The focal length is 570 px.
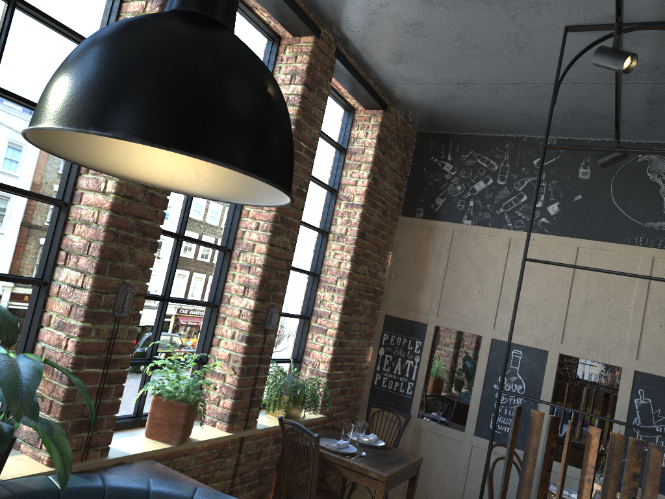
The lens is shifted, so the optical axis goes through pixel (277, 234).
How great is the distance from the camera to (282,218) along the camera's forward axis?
3421mm

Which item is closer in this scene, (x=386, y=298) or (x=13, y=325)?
(x=13, y=325)

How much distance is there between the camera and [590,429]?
8.58ft

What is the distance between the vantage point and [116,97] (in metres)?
0.89

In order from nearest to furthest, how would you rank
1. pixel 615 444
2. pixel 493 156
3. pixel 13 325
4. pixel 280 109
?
pixel 280 109 → pixel 13 325 → pixel 615 444 → pixel 493 156

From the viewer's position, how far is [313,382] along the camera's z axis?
4357 mm

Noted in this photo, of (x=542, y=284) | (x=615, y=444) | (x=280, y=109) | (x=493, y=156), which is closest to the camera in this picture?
(x=280, y=109)

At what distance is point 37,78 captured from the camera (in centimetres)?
227

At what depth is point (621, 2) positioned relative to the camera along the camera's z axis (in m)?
2.44

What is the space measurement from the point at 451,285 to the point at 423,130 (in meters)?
1.41

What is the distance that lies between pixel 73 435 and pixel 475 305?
3.36m

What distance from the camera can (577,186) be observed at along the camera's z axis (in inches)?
175

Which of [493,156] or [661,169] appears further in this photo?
[493,156]

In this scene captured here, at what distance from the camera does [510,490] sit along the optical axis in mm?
4270

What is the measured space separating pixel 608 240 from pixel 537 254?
0.49 m

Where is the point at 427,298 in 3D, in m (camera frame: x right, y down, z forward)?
(1.27, 0.54, 4.84)

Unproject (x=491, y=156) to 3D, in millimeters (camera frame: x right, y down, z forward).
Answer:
(1795, -654, 4810)

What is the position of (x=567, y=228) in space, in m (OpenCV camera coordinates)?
(2.24, -0.05, 4.42)

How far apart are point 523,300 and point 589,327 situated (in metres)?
0.49

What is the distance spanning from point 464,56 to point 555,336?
7.29 feet

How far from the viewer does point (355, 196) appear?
4.47 metres

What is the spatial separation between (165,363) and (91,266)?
0.78 m

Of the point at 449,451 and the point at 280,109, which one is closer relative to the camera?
the point at 280,109
